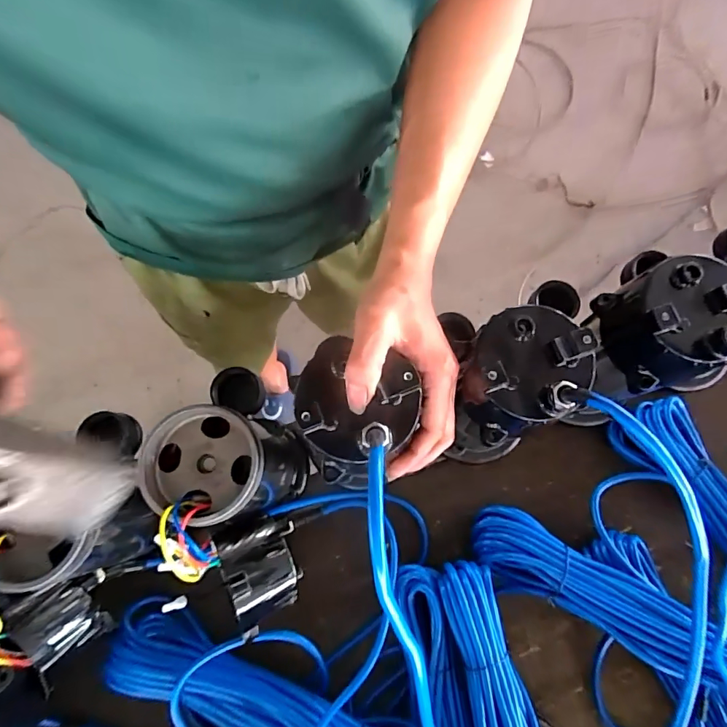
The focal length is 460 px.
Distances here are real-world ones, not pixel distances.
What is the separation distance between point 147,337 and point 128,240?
3.407 feet

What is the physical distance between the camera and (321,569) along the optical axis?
502 mm

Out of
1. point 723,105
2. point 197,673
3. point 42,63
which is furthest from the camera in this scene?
point 723,105

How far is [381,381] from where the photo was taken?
0.977 ft

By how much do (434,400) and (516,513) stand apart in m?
0.239

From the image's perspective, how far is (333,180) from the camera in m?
0.404

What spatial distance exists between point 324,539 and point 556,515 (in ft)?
0.875

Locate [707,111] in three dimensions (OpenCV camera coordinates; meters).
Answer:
(1.220, -0.883, 1.581)

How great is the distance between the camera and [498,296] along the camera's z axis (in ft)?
4.724

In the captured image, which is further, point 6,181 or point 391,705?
point 6,181

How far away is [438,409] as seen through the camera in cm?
31.8

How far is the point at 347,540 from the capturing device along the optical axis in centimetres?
52.3

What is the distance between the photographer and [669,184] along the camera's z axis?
1556 millimetres

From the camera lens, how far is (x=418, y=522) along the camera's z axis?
0.508 metres

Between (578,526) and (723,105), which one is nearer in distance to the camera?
(578,526)

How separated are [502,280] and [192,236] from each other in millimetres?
1197

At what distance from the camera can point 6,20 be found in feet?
0.724

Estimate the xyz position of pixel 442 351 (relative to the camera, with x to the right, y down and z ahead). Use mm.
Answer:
(57, -8, 320)

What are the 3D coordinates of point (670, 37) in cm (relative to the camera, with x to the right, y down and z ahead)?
(117.9, -124.0, 172.9)

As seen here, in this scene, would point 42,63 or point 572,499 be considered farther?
point 572,499

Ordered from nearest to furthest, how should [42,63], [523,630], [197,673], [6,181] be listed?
[42,63] → [197,673] → [523,630] → [6,181]

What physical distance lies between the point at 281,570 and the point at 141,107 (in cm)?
36.6

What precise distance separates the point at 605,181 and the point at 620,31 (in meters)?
0.710
